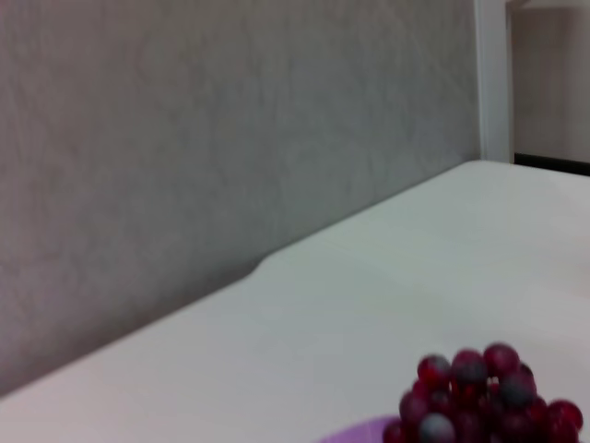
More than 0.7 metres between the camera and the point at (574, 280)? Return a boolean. false
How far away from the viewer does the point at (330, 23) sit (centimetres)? 65.9 centimetres
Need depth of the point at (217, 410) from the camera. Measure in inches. 17.7 inches
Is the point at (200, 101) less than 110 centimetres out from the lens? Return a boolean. true
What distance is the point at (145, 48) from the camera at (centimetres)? 54.5 centimetres
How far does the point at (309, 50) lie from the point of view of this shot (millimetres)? 652 millimetres
